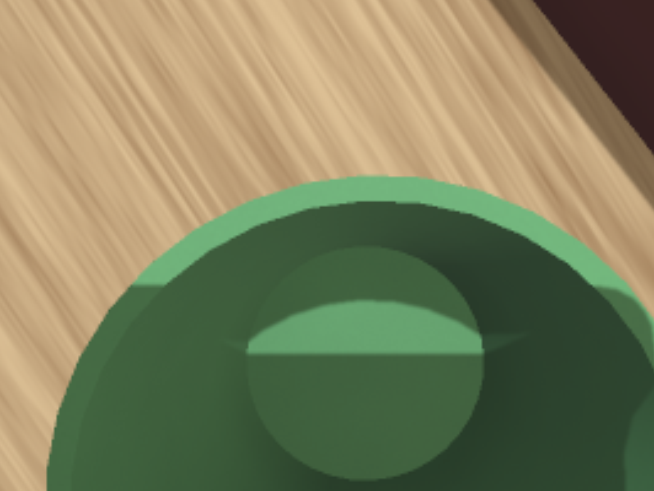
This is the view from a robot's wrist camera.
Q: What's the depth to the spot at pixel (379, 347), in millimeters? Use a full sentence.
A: The spot at pixel (379, 347) lies at roughly 203 mm from the camera.
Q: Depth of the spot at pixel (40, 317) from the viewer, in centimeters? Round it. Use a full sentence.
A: The range from the camera to the spot at pixel (40, 317) is 21 cm.
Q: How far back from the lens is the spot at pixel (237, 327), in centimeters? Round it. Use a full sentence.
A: The distance between the lens and the spot at pixel (237, 327) is 19 cm.
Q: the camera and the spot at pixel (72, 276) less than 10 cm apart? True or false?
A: False.
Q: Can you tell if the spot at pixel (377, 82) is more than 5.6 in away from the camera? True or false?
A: True.
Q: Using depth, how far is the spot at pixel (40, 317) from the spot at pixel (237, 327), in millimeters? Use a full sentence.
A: Measured in 3D, the distance from the spot at pixel (40, 317) to the spot at pixel (237, 327) is 48 mm.
